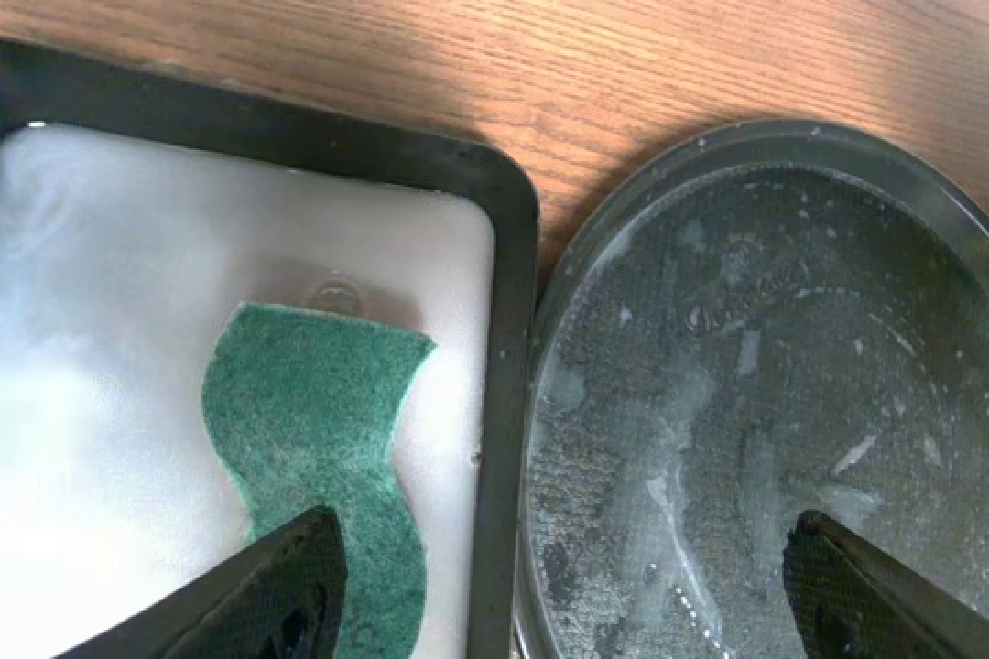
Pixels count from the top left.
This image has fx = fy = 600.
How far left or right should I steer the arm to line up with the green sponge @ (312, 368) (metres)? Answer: Estimate: 0.080 m to the left.
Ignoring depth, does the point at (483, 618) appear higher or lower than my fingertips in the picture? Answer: The point at (483, 618) is lower in the picture.
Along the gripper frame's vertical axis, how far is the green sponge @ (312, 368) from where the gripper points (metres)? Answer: You'd move 0.021 m down.
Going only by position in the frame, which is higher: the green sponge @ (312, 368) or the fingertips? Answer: The green sponge @ (312, 368) is higher in the frame.
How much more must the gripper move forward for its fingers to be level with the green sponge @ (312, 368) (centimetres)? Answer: Still 9.2 cm.
